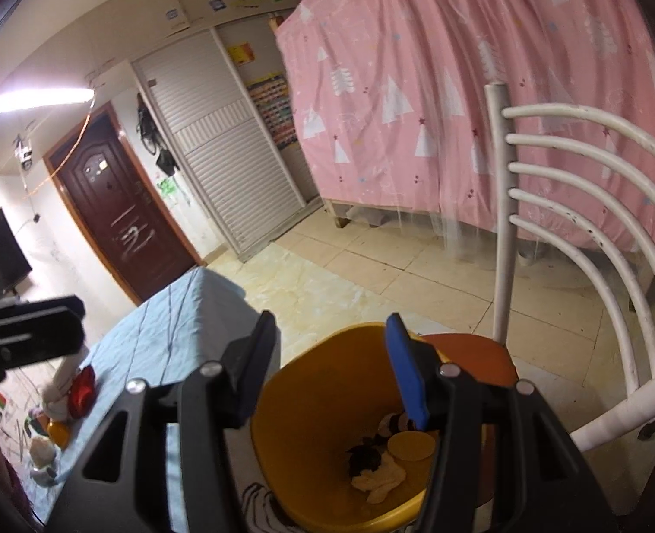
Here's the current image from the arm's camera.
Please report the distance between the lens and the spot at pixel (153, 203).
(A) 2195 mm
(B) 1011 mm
A
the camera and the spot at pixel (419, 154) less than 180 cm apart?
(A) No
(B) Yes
B
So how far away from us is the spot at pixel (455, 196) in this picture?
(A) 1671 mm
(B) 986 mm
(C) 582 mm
B
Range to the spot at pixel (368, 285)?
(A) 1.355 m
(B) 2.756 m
A
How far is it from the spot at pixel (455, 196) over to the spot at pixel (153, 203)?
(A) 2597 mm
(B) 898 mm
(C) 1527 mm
A
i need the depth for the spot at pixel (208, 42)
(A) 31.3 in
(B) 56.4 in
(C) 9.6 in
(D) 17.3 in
B
